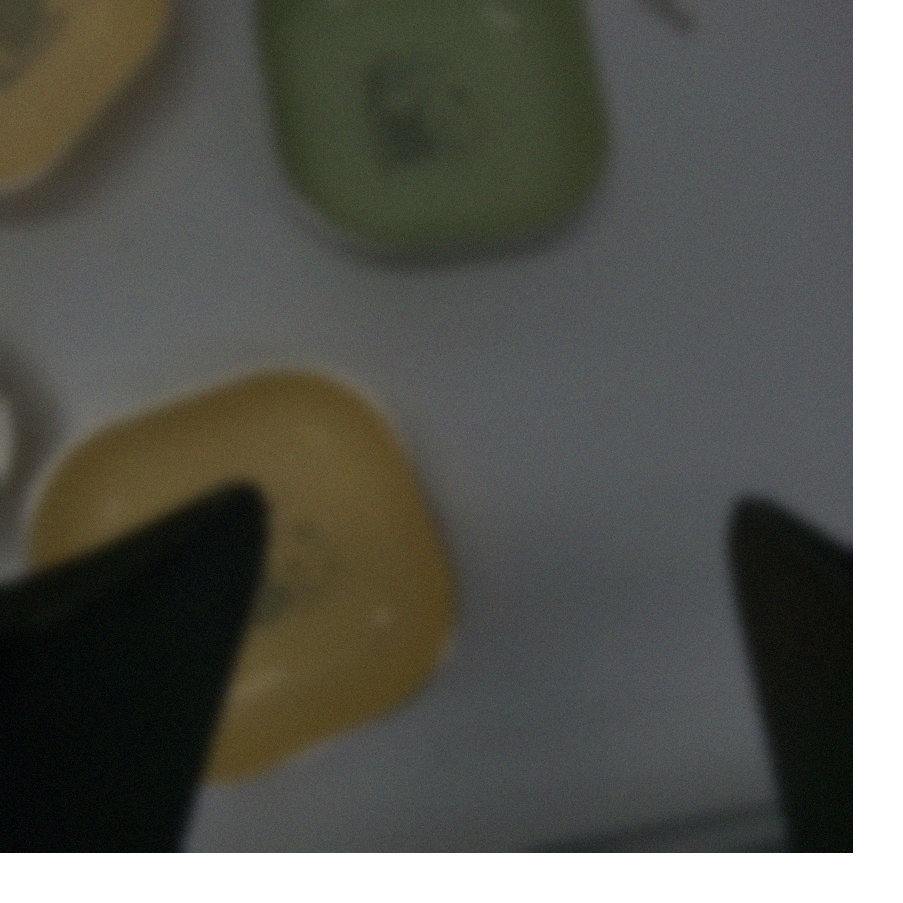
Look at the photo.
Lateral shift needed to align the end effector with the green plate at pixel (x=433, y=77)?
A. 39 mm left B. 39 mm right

A

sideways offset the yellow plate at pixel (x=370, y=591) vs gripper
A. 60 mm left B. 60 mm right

A

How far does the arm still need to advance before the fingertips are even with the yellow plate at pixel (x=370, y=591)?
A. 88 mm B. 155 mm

A

